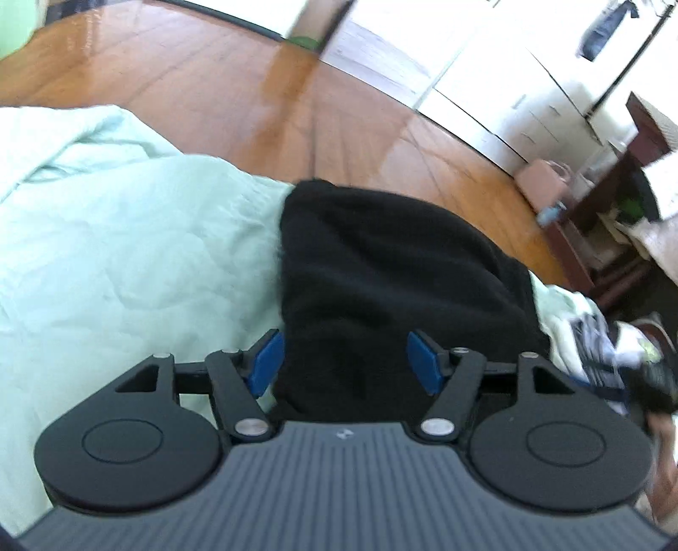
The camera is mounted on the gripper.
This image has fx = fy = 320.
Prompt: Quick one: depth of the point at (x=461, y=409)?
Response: 6.6 cm or so.

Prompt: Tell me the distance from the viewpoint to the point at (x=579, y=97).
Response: Its depth is about 100.9 cm.

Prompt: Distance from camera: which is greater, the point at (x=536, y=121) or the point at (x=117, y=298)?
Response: The point at (x=536, y=121) is the farther one.

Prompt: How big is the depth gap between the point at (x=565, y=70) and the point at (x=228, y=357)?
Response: Approximately 82.7 cm.

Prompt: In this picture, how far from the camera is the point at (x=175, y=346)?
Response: Roughly 20.4 cm from the viewpoint.

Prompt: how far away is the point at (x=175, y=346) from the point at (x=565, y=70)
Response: Approximately 165.9 cm.

